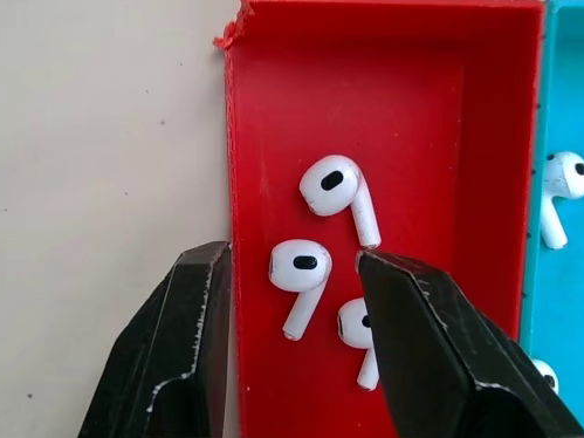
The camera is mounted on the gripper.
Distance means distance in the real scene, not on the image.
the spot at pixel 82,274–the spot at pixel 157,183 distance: 3 cm
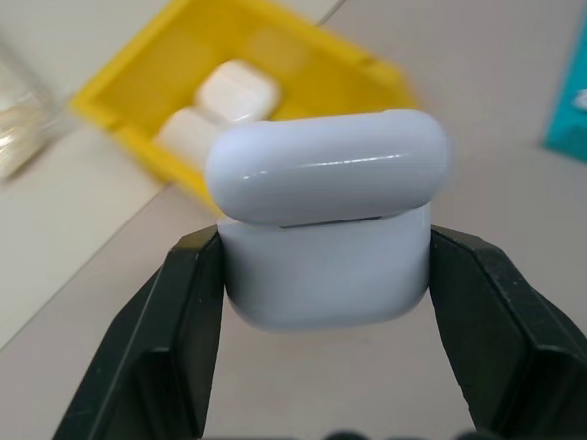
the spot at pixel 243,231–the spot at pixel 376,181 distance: 3 cm
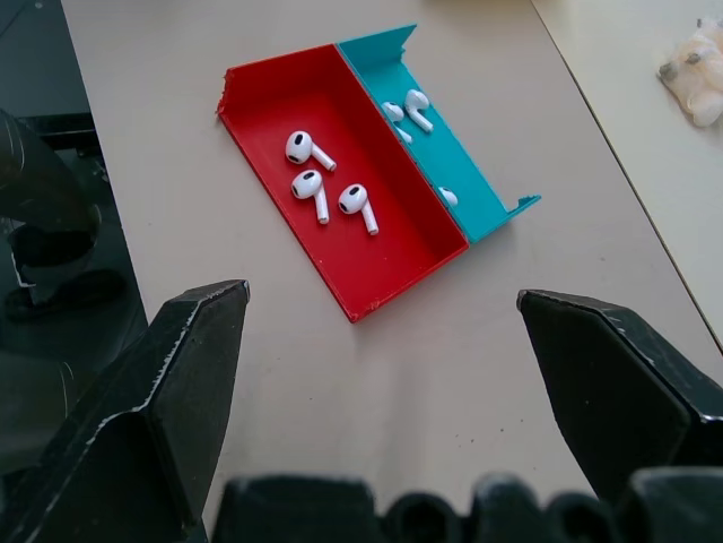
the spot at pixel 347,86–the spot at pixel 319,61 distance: 2 cm
